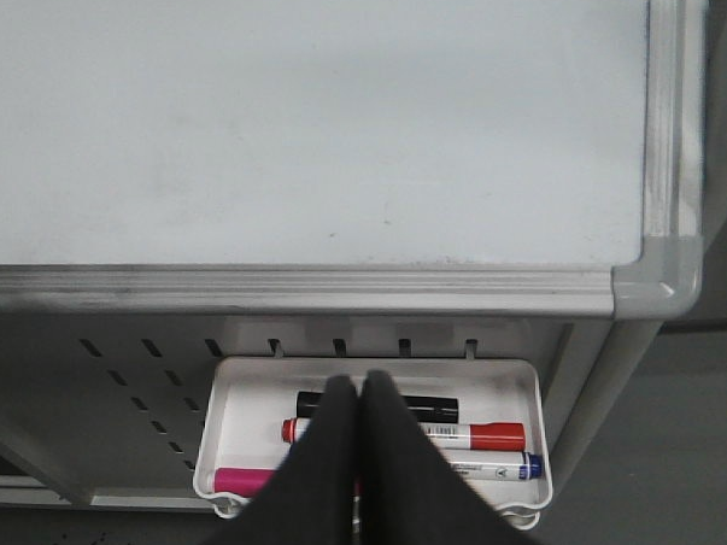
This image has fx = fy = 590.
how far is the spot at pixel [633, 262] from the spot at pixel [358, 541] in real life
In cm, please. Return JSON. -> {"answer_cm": 16.6}
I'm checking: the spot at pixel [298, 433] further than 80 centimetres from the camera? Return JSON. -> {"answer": false}
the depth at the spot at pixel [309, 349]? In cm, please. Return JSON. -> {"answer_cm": 37.8}
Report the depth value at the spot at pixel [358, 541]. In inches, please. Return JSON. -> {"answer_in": 4.1}
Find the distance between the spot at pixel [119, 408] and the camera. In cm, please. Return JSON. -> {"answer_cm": 45.5}
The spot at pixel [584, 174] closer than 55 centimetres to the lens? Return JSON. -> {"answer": true}
